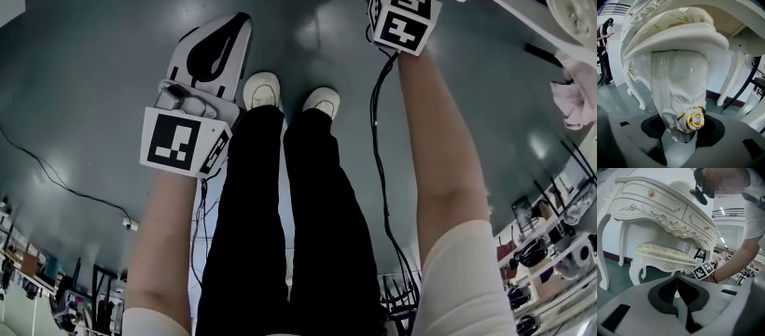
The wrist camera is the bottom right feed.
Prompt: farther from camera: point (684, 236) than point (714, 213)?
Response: No.

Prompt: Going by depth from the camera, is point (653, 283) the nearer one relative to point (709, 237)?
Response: Yes.

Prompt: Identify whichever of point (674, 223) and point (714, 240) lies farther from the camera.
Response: Point (714, 240).

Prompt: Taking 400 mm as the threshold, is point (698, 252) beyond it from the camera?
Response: Yes.

